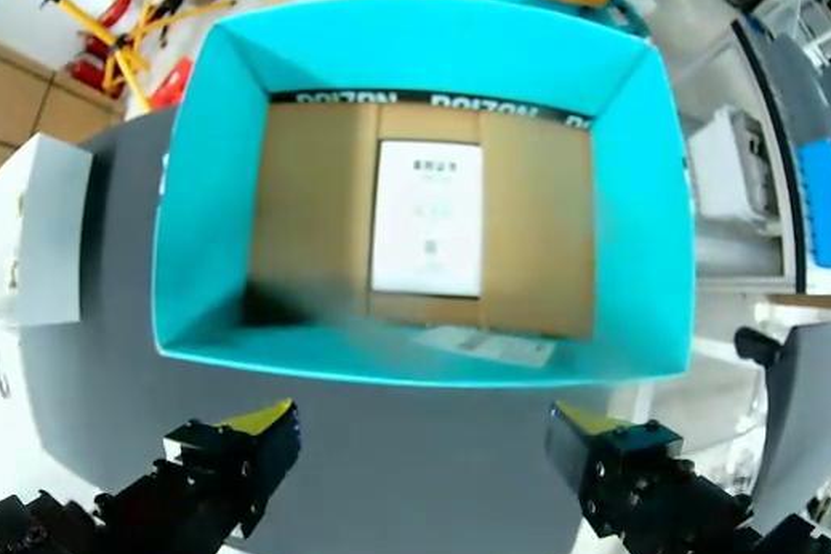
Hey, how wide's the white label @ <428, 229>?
4.3 inches
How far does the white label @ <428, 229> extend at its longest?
6.4 inches
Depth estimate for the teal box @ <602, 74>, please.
9.7 inches
